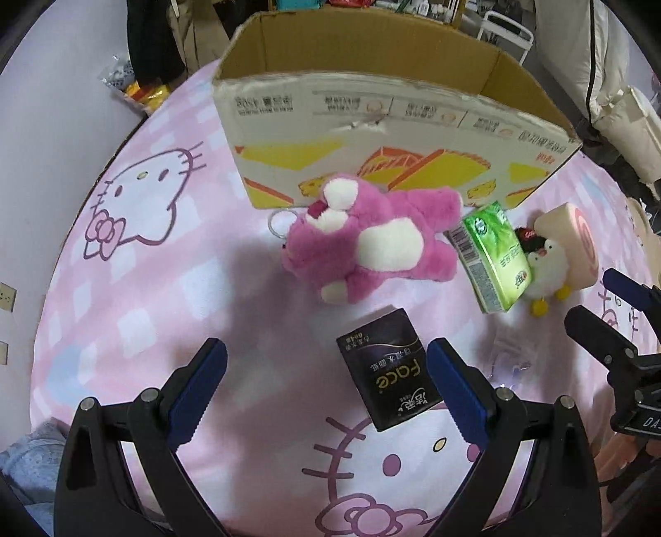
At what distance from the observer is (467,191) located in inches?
6.73

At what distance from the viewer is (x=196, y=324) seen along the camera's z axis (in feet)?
0.52

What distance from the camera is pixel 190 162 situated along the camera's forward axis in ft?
0.67

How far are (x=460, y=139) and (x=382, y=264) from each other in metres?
0.09

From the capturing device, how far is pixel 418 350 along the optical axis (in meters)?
0.14

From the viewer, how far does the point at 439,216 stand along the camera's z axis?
0.14 metres

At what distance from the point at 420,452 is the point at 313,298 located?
13.0 centimetres

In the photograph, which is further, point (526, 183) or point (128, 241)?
point (128, 241)

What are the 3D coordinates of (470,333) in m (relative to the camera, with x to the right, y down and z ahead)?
(0.105, 0.047, 0.162)

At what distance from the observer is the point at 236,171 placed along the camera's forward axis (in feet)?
0.64

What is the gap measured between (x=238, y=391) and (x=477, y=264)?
18.5 centimetres

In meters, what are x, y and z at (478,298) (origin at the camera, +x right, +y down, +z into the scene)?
(0.116, 0.022, 0.171)

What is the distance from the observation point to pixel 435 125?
108 mm

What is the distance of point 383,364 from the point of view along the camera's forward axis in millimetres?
136

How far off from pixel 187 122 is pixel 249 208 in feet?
0.59

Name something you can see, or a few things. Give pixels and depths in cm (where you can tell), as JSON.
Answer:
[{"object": "pink Hello Kitty sheet", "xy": [136, 289], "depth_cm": 16.3}, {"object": "wall", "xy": [41, 103]}, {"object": "black tissue pack", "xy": [388, 378], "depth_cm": 13.3}, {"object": "green tissue pack", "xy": [493, 256], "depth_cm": 15.1}, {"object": "white penguin plush", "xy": [545, 272], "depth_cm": 15.1}, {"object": "pink swirl roll plush", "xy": [571, 244]}]

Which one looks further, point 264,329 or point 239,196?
point 239,196

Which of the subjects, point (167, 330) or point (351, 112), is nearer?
point (351, 112)
